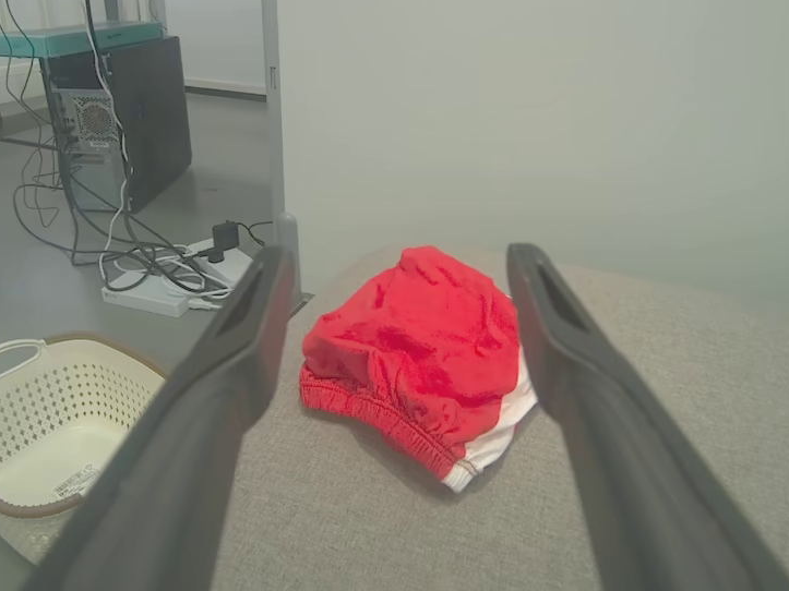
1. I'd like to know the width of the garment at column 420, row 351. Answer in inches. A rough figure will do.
roughly 6 inches
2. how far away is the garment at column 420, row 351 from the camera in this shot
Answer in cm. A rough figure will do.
roughly 36 centimeters
